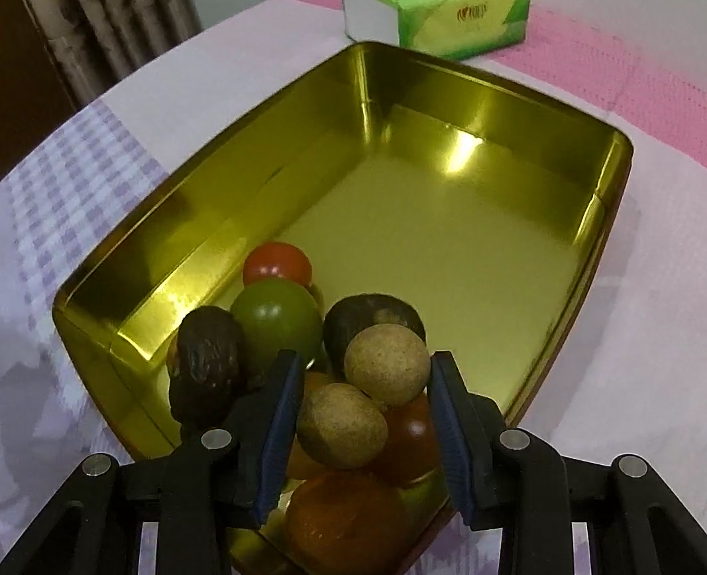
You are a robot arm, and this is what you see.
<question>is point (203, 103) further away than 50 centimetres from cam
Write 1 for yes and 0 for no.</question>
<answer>0</answer>
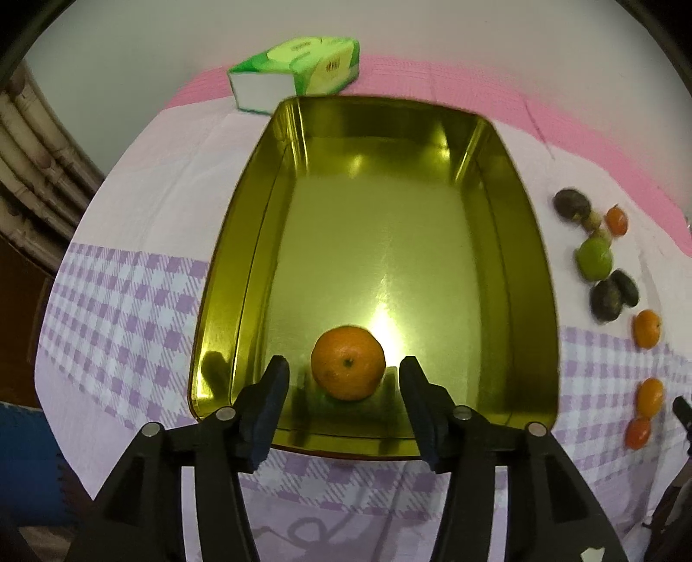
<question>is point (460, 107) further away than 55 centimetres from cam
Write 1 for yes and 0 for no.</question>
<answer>0</answer>
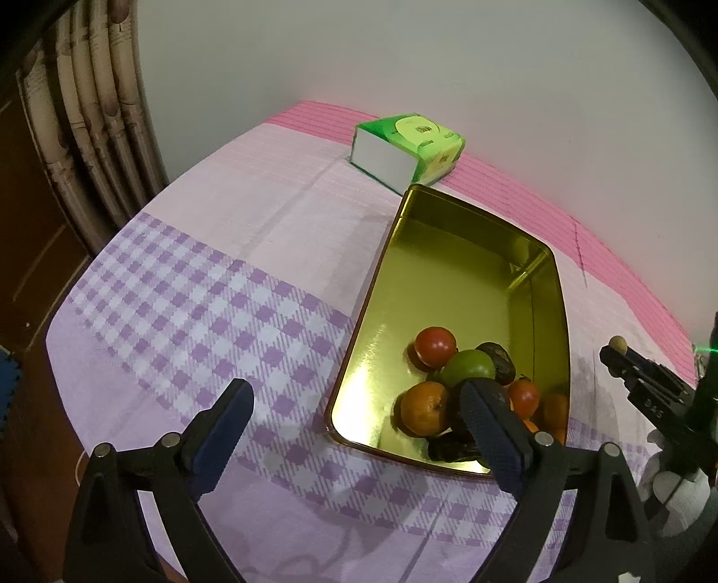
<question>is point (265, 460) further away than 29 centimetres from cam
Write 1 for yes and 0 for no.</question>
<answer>0</answer>
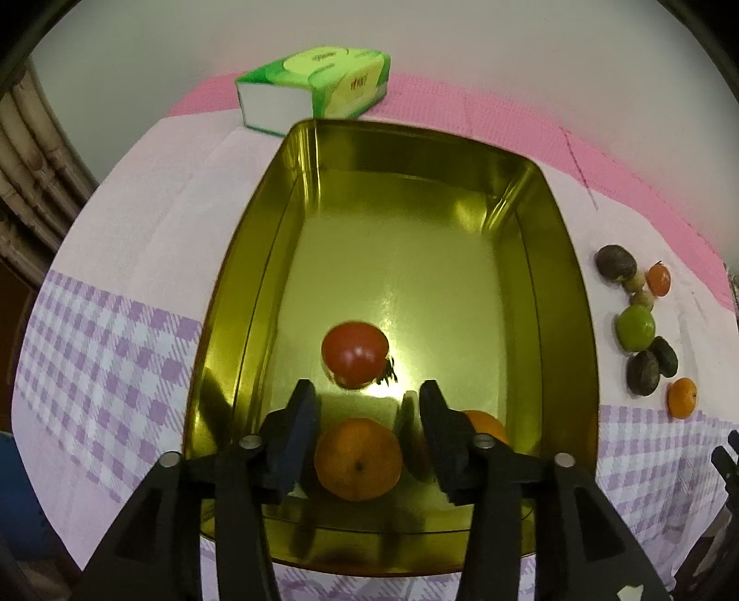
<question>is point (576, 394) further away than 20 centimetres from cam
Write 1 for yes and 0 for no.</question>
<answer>0</answer>
